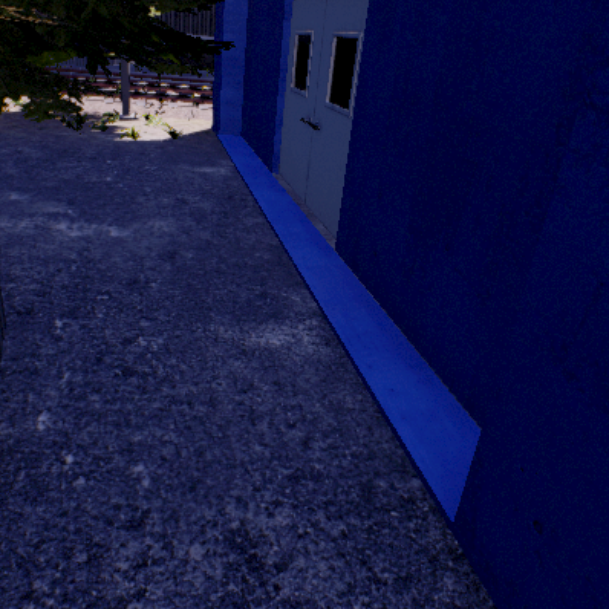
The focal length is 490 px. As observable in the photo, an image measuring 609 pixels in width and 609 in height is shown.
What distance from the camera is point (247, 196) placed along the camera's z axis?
6493mm

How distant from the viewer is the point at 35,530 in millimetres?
2208

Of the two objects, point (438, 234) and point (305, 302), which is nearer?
point (438, 234)

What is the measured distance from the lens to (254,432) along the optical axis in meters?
2.82

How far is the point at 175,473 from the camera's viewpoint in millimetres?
2530

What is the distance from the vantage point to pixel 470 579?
2243 millimetres

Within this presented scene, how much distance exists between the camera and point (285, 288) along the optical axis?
170 inches

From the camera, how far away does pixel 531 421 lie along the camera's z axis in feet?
6.06

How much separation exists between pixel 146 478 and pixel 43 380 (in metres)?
1.01

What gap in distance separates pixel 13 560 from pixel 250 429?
1181 millimetres

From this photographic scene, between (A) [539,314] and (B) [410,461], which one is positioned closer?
(A) [539,314]

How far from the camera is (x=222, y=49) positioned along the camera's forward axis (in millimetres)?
8997

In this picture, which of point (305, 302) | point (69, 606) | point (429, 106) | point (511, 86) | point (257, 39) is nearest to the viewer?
point (69, 606)

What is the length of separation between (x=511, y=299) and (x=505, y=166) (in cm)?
70

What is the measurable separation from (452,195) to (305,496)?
6.28 feet

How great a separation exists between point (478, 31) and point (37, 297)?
11.7 ft

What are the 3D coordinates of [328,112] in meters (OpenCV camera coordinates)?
(0.27, -2.18, 5.28)

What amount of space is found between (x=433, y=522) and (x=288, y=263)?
9.21ft

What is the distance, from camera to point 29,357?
3.16 metres

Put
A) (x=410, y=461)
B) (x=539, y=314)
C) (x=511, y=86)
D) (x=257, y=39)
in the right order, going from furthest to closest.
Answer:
(x=257, y=39) → (x=410, y=461) → (x=511, y=86) → (x=539, y=314)

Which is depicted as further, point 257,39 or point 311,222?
point 257,39

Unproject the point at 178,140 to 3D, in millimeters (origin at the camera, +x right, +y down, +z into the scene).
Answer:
(-2462, -3246, 9185)

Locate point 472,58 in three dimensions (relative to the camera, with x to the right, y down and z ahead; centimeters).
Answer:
(98, -144, 270)
